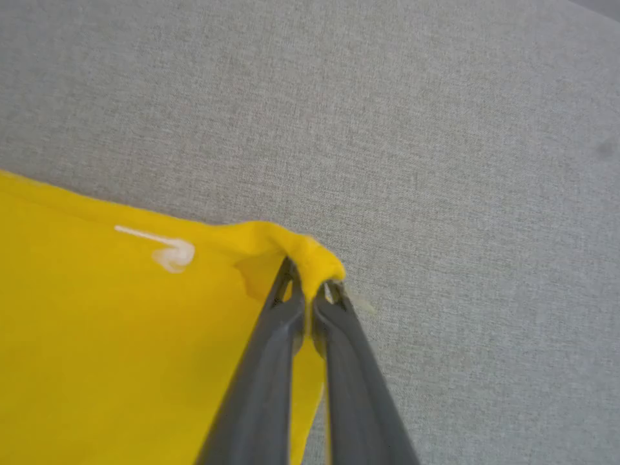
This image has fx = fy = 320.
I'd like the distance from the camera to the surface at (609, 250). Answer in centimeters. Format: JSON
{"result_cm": 19.0}
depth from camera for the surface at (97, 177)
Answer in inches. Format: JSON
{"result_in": 5.7}
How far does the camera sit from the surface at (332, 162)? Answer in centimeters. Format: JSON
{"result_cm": 16.8}
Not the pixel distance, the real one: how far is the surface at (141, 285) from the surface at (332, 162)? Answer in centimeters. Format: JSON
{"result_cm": 11.0}
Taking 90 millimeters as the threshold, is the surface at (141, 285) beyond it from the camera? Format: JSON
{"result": true}
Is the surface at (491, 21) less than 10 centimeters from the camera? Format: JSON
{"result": false}
